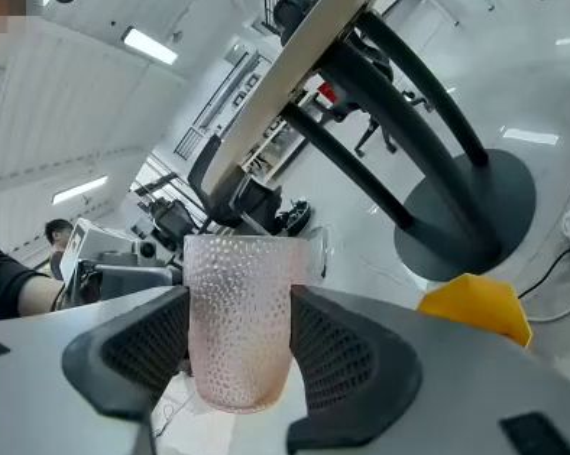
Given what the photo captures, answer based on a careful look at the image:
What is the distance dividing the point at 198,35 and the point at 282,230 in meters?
3.932

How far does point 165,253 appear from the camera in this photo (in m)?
5.013

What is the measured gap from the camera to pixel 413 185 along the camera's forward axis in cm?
106.5

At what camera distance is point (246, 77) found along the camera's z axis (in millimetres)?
3406

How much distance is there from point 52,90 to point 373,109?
9.927 feet

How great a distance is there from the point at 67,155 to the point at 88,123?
2.036 ft

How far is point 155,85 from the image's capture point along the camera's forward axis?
2.951 metres

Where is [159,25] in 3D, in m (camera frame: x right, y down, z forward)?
(-1.631, -2.760, 1.873)

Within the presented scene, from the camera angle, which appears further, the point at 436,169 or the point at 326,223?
the point at 326,223

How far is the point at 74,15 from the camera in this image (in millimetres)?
810

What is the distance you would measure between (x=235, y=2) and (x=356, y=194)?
4353 millimetres

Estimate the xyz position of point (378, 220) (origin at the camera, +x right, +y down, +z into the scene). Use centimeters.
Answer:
(49.1, -2.6, 115.9)

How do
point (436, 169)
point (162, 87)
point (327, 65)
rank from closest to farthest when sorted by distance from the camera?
point (327, 65) < point (436, 169) < point (162, 87)

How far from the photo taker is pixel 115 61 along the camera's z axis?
5.699 ft

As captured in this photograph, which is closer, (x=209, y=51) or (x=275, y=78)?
(x=275, y=78)

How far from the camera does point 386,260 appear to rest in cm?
95.7

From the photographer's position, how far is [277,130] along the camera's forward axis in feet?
12.641

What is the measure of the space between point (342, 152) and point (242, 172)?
26.27 inches

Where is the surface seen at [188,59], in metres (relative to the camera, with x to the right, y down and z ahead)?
(-1.783, -3.245, 3.183)

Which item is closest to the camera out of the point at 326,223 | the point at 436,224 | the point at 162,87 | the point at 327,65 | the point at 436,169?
the point at 327,65

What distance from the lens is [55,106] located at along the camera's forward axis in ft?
4.633

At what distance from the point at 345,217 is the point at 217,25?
14.606ft

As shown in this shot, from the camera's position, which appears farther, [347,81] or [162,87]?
[162,87]
